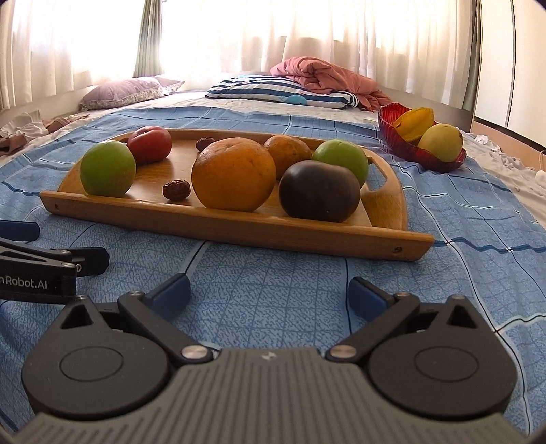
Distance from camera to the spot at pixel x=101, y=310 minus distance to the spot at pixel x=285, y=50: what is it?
-131.5 cm

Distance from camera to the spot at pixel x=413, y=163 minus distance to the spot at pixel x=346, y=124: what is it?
-17.7 cm

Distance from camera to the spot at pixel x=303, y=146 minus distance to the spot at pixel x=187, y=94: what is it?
-108.2 cm

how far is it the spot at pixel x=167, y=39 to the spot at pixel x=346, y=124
163.0 cm

